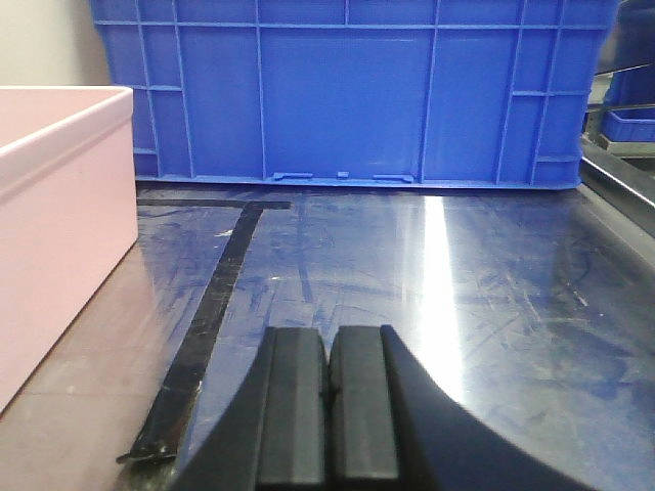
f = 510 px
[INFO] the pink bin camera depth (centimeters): 24
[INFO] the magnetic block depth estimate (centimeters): Magnetic block not visible.
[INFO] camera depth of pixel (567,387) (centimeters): 23
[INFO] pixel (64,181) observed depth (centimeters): 25
